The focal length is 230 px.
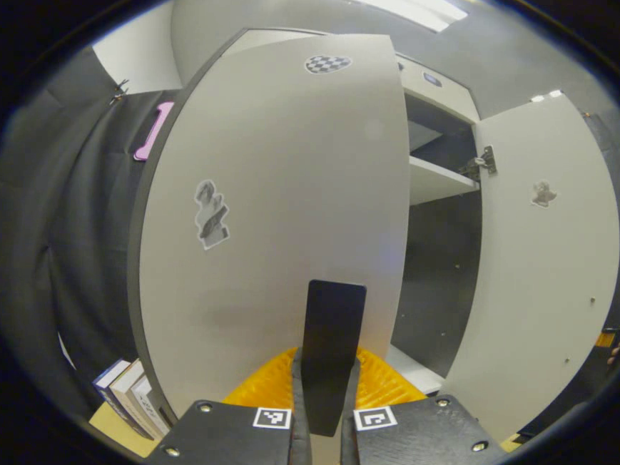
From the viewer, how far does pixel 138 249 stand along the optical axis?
0.547 ft

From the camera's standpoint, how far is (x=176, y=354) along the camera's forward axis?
0.537ft

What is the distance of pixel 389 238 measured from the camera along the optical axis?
20.3 centimetres

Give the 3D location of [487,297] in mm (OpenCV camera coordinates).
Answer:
(289, 117, 276)

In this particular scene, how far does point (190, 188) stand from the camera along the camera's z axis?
0.179m

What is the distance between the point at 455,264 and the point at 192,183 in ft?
1.487

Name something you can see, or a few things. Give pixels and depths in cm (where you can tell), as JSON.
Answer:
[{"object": "wooden desk", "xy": [111, 425]}, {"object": "checkered sticker", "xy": [327, 63]}, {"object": "pale shelf", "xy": [440, 182], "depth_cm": 34.3}, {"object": "shoe cabinet", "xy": [436, 125], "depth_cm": 37.0}, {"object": "metal hinge", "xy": [483, 162], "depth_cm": 29.9}, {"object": "grey sticker", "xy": [212, 215], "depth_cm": 18.0}]

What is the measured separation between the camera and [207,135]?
0.610 feet

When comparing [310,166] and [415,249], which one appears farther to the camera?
[415,249]

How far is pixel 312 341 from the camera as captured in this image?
0.145 m

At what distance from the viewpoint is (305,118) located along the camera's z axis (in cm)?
20.5

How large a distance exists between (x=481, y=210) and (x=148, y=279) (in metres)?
0.488

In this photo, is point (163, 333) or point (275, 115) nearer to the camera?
point (163, 333)

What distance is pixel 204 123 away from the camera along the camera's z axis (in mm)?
186

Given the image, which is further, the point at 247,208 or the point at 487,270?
the point at 487,270

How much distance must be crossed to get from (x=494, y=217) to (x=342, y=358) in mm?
343

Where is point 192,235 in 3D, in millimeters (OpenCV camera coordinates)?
(-101, 2, 177)

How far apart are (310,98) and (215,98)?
4.04 inches
